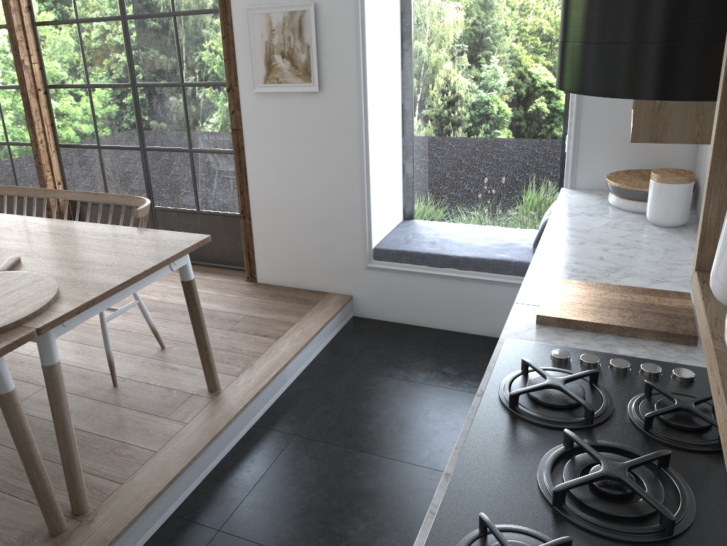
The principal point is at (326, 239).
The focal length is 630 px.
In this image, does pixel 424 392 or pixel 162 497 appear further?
pixel 424 392

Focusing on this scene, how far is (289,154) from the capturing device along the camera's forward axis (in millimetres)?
3748

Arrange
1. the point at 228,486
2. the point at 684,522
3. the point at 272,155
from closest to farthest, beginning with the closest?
the point at 684,522 < the point at 228,486 < the point at 272,155

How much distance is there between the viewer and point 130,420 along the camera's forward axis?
9.01 ft

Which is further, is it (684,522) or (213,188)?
(213,188)

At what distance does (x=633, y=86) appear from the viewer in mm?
819

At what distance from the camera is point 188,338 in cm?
346

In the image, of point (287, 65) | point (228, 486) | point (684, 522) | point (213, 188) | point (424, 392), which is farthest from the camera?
point (213, 188)

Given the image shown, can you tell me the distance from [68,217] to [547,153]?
355 cm

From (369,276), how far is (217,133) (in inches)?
54.0

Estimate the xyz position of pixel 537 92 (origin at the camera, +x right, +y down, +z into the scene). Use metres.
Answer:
(1.21, -0.85, 3.61)

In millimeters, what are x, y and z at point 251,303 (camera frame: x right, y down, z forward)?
(-463, 391, 3849)

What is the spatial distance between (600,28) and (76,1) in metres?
4.18

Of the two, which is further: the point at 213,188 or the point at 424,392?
the point at 213,188

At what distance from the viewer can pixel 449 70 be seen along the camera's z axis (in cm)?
379

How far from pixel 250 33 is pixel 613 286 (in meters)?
2.49

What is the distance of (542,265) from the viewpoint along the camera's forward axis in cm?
220

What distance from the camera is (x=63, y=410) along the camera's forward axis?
2.13m

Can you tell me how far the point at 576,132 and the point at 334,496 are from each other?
2.01 meters

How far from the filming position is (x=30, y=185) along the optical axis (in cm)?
500

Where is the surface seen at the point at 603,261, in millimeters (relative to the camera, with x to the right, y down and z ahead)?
(973, 77, 2206)

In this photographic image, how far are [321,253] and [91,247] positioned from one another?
154 cm

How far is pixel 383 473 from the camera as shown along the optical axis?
2.54m
